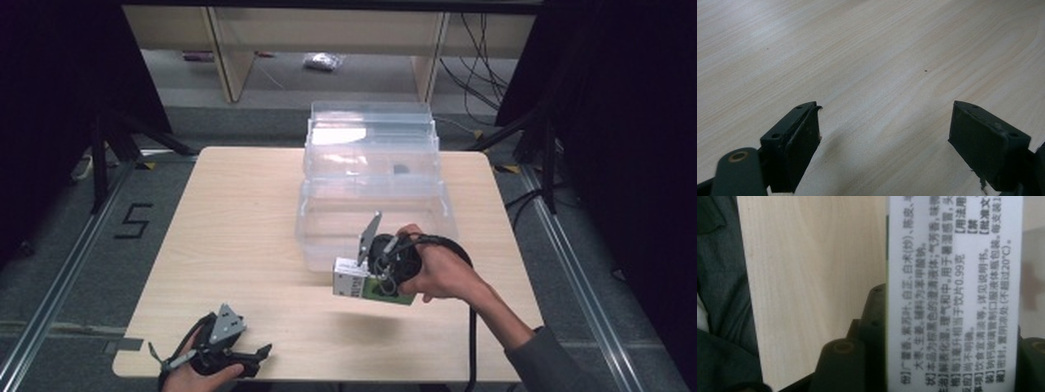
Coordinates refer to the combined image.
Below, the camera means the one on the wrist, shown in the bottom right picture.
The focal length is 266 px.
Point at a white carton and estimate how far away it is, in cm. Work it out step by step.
Location: (955, 286)
Edges: (888, 285), (1020, 287)
Size in pixels = √((1020 - 888)² + (287 - 285)²) = 132 px
Physical size ≈ 3.4 cm
Distance = focal length · physical size / size in pixels = 266 · 3.4 / 132 = 6.9 cm
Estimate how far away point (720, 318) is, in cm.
29.8
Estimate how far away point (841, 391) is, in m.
0.058
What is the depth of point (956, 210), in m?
0.064
